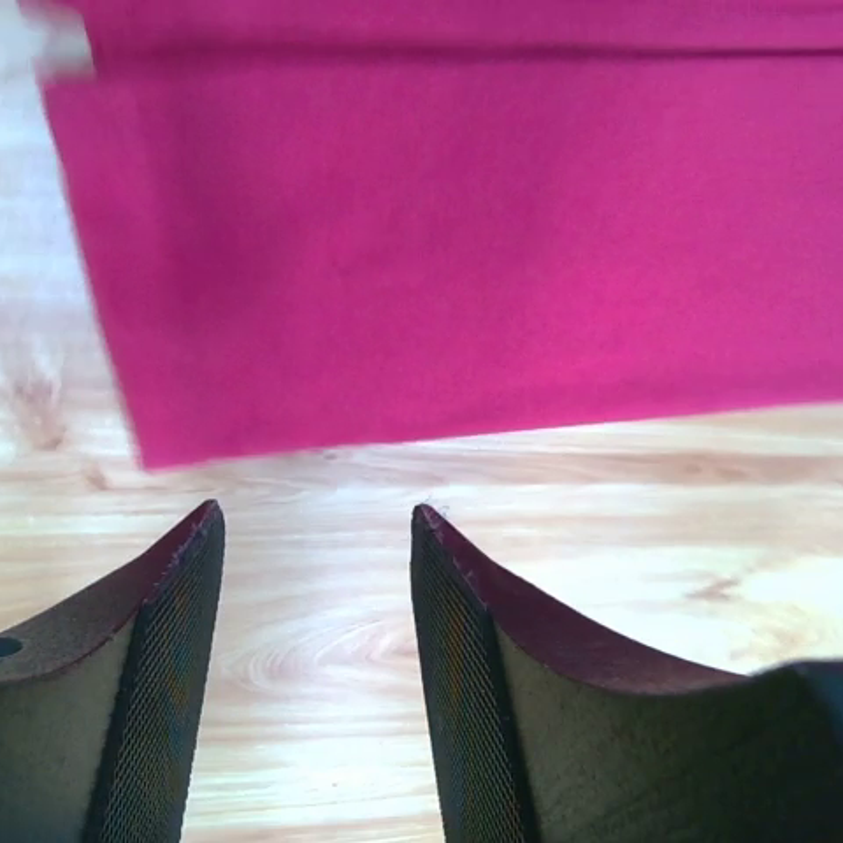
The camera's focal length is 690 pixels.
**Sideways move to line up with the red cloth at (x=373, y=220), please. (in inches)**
I'd say 0.6 inches to the right.

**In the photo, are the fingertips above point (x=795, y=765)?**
Yes.

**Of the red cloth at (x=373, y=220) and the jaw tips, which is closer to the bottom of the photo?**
The jaw tips are nearer the bottom of the photo than the red cloth at (x=373, y=220).

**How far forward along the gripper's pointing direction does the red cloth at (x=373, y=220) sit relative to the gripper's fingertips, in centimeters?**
Around 8.5 centimeters forward.

